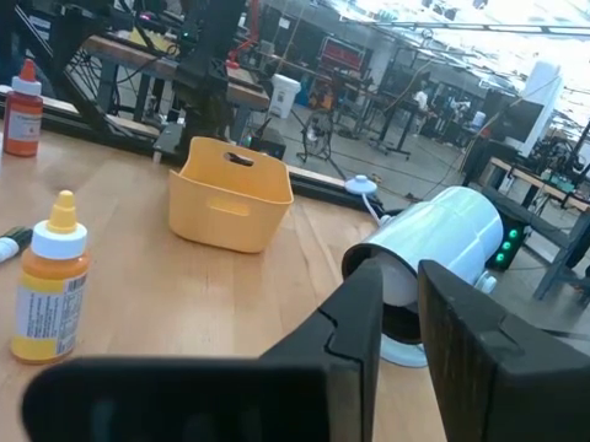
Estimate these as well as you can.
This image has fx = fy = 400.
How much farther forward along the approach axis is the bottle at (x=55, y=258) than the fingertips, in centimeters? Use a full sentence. Depth-wise, along the approach, the bottle at (x=55, y=258) lies in front of the fingers by 11.4 cm.
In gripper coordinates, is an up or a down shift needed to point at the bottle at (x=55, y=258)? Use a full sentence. In the gripper's own frame, the vertical direction toward the bottle at (x=55, y=258) is down.
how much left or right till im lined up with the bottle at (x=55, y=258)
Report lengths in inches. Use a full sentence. The left-right offset of the bottle at (x=55, y=258) with respect to the end effector is 7.4 in left.
